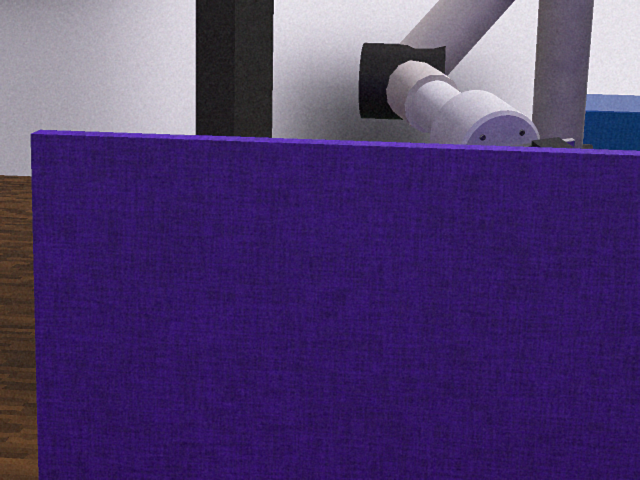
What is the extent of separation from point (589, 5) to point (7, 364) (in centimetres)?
240.6

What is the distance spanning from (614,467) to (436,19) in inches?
20.91

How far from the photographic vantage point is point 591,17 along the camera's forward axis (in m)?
1.383

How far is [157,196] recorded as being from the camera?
0.881 m

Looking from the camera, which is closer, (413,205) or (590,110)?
(413,205)

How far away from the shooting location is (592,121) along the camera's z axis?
4465 millimetres

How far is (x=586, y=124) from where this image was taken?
446.9 cm

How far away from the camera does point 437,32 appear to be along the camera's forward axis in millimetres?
1274

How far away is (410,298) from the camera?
877mm

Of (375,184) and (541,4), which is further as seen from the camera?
(541,4)

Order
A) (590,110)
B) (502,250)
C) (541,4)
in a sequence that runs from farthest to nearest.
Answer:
1. (590,110)
2. (541,4)
3. (502,250)

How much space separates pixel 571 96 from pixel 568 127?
0.116 feet

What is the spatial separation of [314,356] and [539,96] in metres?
0.623

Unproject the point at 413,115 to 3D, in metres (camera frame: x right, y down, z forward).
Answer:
(0.082, -0.109, 1.222)

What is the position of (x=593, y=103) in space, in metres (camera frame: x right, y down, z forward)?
(0.914, -0.456, 4.662)

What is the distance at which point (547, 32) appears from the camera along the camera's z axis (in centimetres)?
138.4

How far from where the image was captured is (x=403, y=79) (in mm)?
1238

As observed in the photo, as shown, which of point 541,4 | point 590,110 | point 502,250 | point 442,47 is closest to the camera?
point 502,250

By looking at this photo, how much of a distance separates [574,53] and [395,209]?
1.922ft

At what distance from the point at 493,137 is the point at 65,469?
0.423 meters

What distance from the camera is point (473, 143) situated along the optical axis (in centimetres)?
109.8

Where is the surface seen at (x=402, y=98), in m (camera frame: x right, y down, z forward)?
(0.073, -0.125, 1.229)

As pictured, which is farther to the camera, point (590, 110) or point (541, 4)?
point (590, 110)
